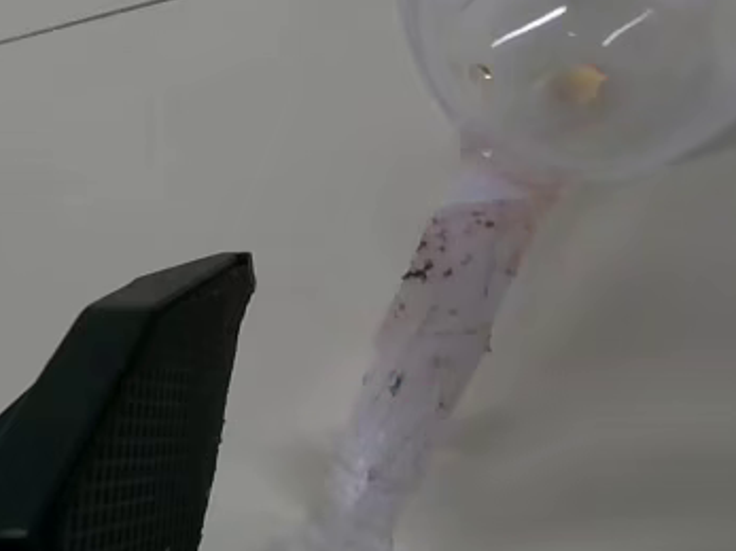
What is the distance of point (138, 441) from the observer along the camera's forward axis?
2.84 inches

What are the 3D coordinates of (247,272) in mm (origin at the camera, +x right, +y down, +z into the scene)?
(-14, -1, 105)

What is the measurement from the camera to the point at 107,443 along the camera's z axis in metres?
0.07

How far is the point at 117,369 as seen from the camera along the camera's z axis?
0.233ft

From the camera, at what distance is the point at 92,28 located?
0.24 m

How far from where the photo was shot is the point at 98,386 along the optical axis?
69 mm

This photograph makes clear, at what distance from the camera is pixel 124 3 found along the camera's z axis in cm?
23.8

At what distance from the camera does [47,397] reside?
0.227 ft

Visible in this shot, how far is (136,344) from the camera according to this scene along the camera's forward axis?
7.4cm

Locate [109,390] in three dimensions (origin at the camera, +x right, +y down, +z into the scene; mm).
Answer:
(-20, 9, 69)

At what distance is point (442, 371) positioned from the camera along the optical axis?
159 millimetres

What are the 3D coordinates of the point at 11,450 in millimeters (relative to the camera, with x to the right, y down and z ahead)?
(-26, 13, 65)
